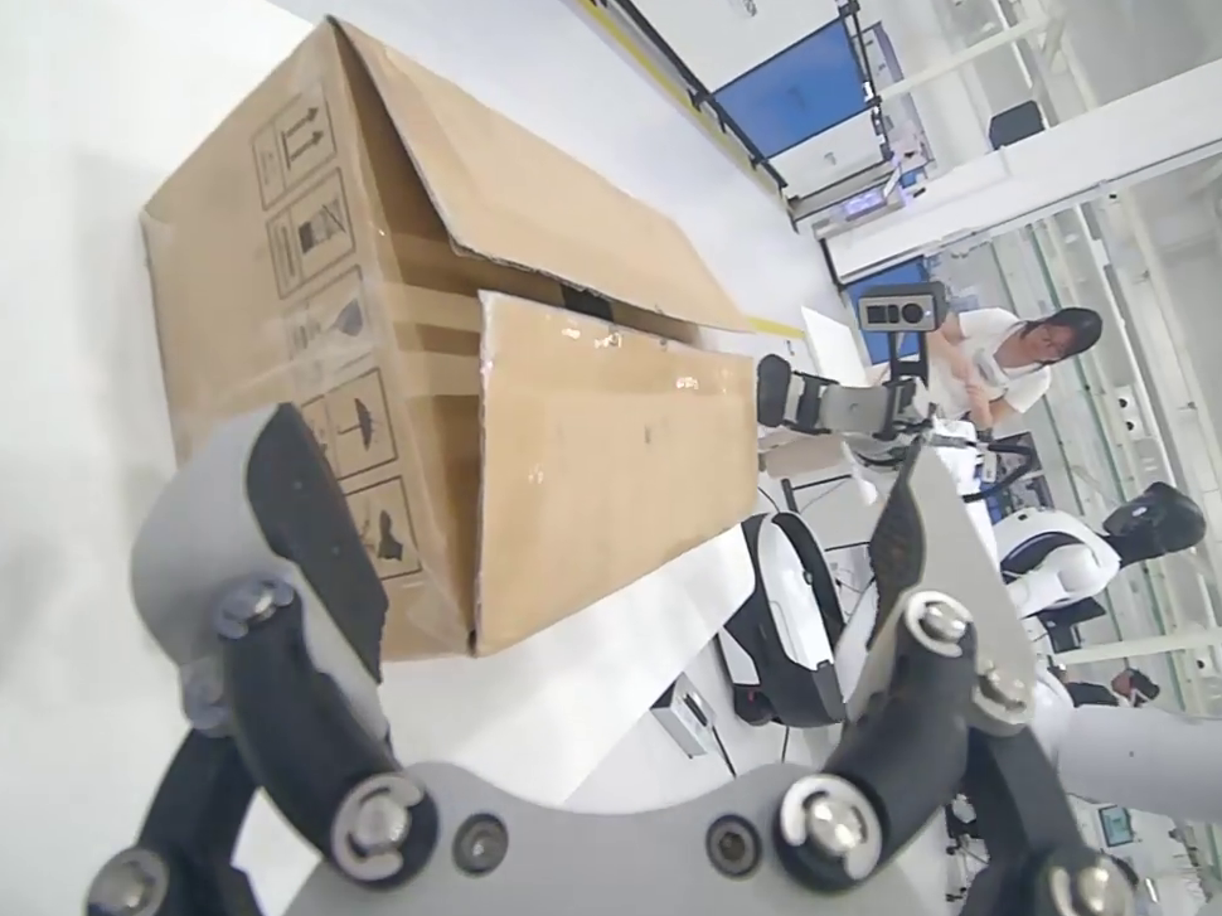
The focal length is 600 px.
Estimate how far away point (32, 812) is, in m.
0.203
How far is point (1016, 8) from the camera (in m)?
4.853
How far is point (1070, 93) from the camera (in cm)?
486.4
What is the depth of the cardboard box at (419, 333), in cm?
27.8
